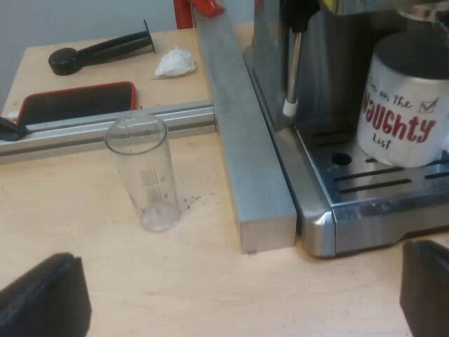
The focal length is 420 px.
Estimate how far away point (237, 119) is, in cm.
46.3
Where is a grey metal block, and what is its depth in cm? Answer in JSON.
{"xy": [246, 154], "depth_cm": 42.4}
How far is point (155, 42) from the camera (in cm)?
67.5
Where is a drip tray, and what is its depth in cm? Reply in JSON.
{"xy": [371, 189], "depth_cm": 37.7}
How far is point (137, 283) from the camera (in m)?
0.380
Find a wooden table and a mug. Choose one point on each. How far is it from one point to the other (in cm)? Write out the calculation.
Wooden table: pixel (70, 217), depth ≈ 43.7 cm
Mug: pixel (404, 105), depth ≈ 34.4 cm
Difference in the image plane ≈ 31.8 cm
Depth difference = 43.7 - 34.4 = 9.3 cm
Total distance = sqrt(difference in the image plane^2 + depth difference^2) = sqrt(31.8^2 + 9.3^2) = 33.1 cm
